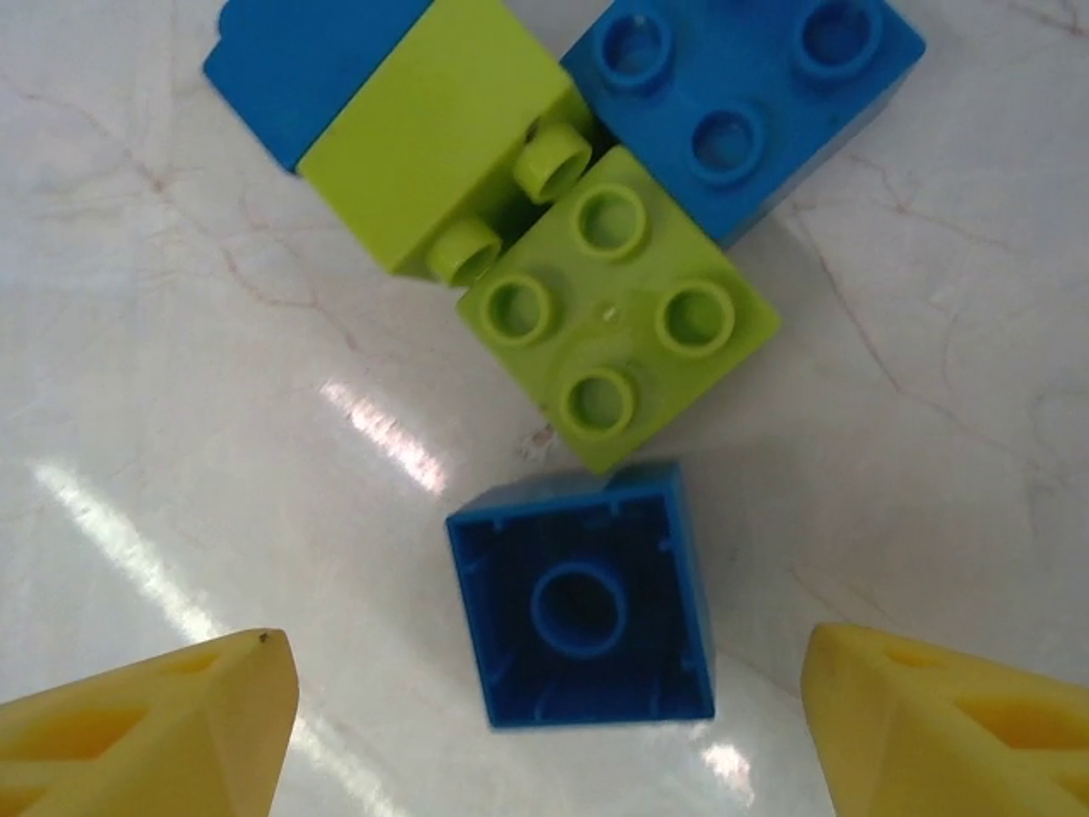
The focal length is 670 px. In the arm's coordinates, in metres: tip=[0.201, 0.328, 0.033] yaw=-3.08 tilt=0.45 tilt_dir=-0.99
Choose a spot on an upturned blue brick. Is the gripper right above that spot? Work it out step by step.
Upturned blue brick: at (582, 596)
Spot straight below the gripper: (551, 655)
Error right in the image ≈ 0.003 m
Error up in the image ≈ 0.007 m
Image right, in the arm's axes = (cos(yaw), sin(yaw)) = (cos(-3.08), sin(-3.08)) = (-0.998, -0.062)
Image up, in the arm's axes = (-sin(yaw), cos(yaw)) = (0.062, -0.998)
Move = error right × image right + error up × image up = 0.003 × (-0.998, -0.062) + 0.007 × (0.062, -0.998) = (-0.003, -0.007) m
Goal = tip + move = (0.201, 0.328) + (-0.003, -0.007) = (0.198, 0.321) m
Distance to move = √((-0.003)² + (-0.007)²) = 0.008 m
Lined up (within 0.02 m)? 0.008 < 0.02, so yes
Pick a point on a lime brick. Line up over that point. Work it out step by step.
Lime brick: at (620, 307)
Spot straight below the gripper: (551, 655)
Error right in the image ≈ 0.011 m
Error up in the image ≈ 0.048 m
Image right, in the arm's axes = (cos(yaw), sin(yaw)) = (cos(-3.08), sin(-3.08)) = (-0.998, -0.062)
Image up, in the arm's axes = (-sin(yaw), cos(yaw)) = (0.062, -0.998)
Move = error right × image right + error up × image up = 0.011 × (-0.998, -0.062) + 0.048 × (0.062, -0.998) = (-0.008, -0.049) m
Goal = tip + move = (0.201, 0.328) + (-0.008, -0.049) = (0.193, 0.279) m
Distance to move = √((-0.008)² + (-0.049)²) = 0.050 m
Lined up before the move (within 0.02 m)? 0.050 ≥ 0.02, so no
